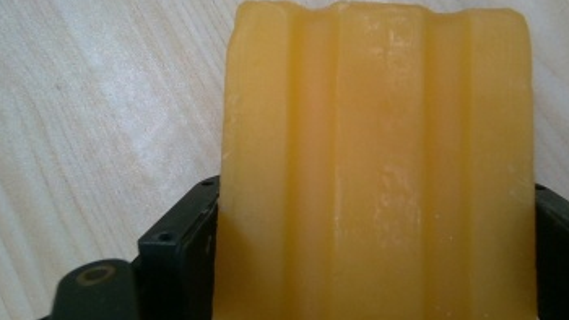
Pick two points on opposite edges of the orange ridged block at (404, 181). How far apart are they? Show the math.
Actual span ~ 6.7 cm
Edges: (220, 181), (532, 181)
Apparent span = 532 - 220 = 312 px
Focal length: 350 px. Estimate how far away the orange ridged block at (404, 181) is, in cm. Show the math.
Depth = focal length * actual span / apparent span = 350 * 6.7 / 312 = 7.5 cm
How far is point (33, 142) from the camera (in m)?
0.109
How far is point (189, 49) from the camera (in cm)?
11.2
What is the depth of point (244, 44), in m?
0.077
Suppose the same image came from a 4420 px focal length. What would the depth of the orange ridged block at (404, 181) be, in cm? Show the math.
Depth = focal length * actual span / apparent span = 4420 * 6.7 / 312 = 94.9 cm
